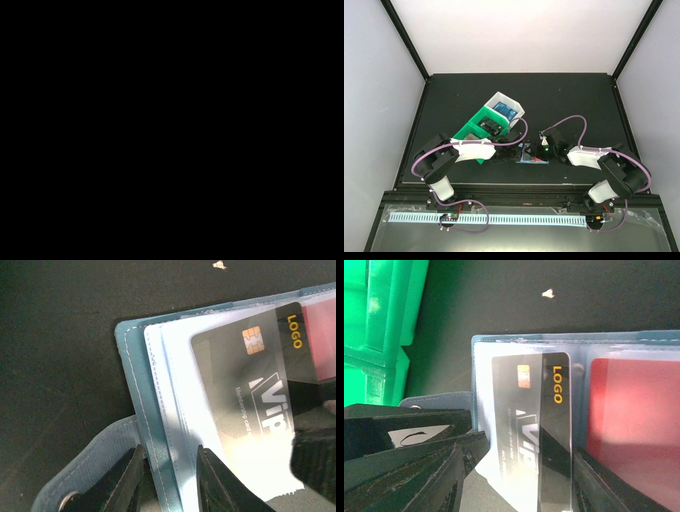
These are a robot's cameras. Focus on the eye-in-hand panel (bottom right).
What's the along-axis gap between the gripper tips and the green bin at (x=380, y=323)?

9.8 centimetres or so.

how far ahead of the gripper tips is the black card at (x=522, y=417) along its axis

1.3 centimetres.

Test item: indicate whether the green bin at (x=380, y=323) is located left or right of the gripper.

Left, that's it.

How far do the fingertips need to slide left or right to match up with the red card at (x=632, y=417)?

Estimate: 3.9 centimetres to the right.

